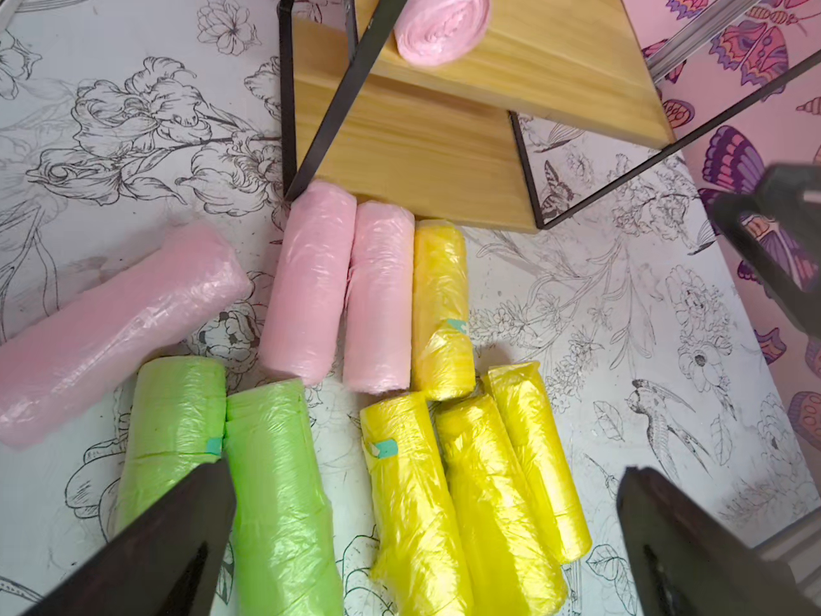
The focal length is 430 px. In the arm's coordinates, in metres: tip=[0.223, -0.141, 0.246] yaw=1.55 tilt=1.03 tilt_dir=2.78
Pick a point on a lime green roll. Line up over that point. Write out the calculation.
Lime green roll: at (176, 431)
Going straight down, the gripper lands at: (269, 487)
Offset right in the image: about -0.053 m
Offset up in the image: about 0.026 m
Image right, in the arm's axes = (cos(yaw), sin(yaw)) = (cos(1.55), sin(1.55)) = (0.021, 1.000)
Image up, in the arm's axes = (-sin(yaw), cos(yaw)) = (-1.000, 0.021)
Move = offset right * image right + offset up * image up = -0.053 * (0.021, 1.000) + 0.026 * (-1.000, 0.021) = (-0.027, -0.052) m
Target = tip + move = (0.223, -0.141) + (-0.027, -0.052) = (0.196, -0.193) m
Length of the move = sqrt((-0.027)^2 + (-0.052)^2) = 0.059 m
Lined up to begin with (within 0.02 m)? 0.059 >= 0.02, so no
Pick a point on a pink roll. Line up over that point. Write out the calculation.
Pink roll: at (28, 386)
Going straight down, the gripper lands at: (269, 487)
Offset right in the image: about -0.122 m
Offset up in the image: about 0.042 m
Image right, in the arm's axes = (cos(yaw), sin(yaw)) = (cos(1.55), sin(1.55)) = (0.021, 1.000)
Image up, in the arm's axes = (-sin(yaw), cos(yaw)) = (-1.000, 0.021)
Move = offset right * image right + offset up * image up = -0.122 * (0.021, 1.000) + 0.042 * (-1.000, 0.021) = (-0.045, -0.121) m
Target = tip + move = (0.223, -0.141) + (-0.045, -0.121) = (0.178, -0.262) m
Length of the move = sqrt((-0.045)^2 + (-0.121)^2) = 0.129 m
Lined up to begin with (within 0.02 m)? 0.129 >= 0.02, so no
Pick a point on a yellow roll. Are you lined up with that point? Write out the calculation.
Yellow roll: at (421, 561)
Going straight down, the gripper lands at: (269, 487)
Offset right in the image: about 0.099 m
Offset up in the image: about -0.039 m
Image right, in the arm's axes = (cos(yaw), sin(yaw)) = (cos(1.55), sin(1.55)) = (0.021, 1.000)
Image up, in the arm's axes = (-sin(yaw), cos(yaw)) = (-1.000, 0.021)
Move = offset right * image right + offset up * image up = 0.099 * (0.021, 1.000) + (-0.039) * (-1.000, 0.021) = (0.041, 0.098) m
Target = tip + move = (0.223, -0.141) + (0.041, 0.098) = (0.264, -0.043) m
Length of the move = sqrt(0.041^2 + 0.098^2) = 0.106 m
Lined up (within 0.02 m)? 0.106 >= 0.02, so no
